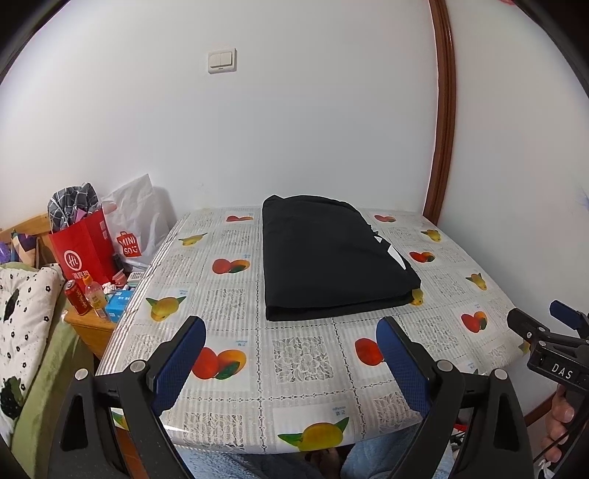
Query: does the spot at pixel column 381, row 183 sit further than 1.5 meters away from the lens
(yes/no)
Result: No.
